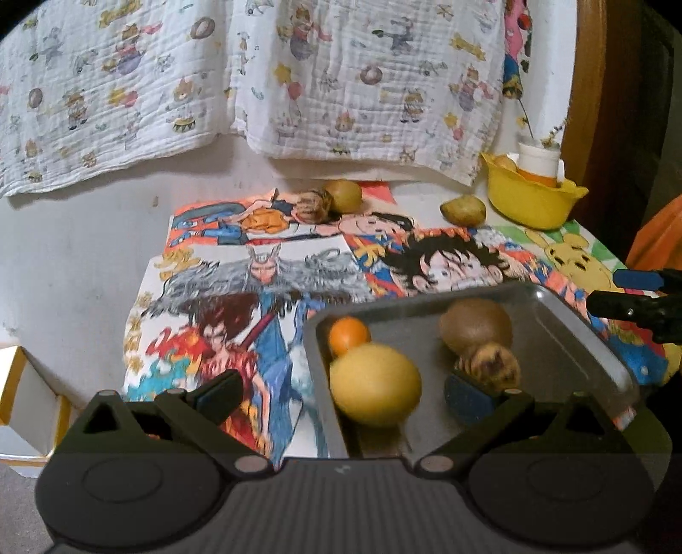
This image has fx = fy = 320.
Tell me which of the lemon seen at (374,390) and the point at (398,64) is more distant from the lens.
The point at (398,64).
I want to know how far the point at (392,134) is from the camera.
~47.4 centimetres.
I need the actual distance from the point at (398,64) to the lemon seen at (374,390), not the on-screen one.
~48.0 centimetres.
From the point at (242,164), how far is the point at (324,440)?
~43.4 centimetres.
Please determine how far apart the point at (392,134) and the point at (544,119) are.
~40.7 centimetres.
What's the range from the camera to the point at (344,324)?
~25.0 centimetres.
So how far is the point at (344,324) from the point at (600,215)?
~72.0 centimetres.
